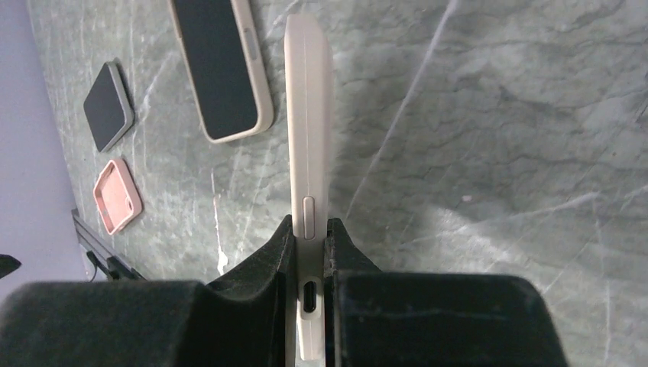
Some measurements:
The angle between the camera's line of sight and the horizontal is 46 deg.
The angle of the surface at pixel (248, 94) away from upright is 88 deg.
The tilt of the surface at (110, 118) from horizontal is 1 deg.
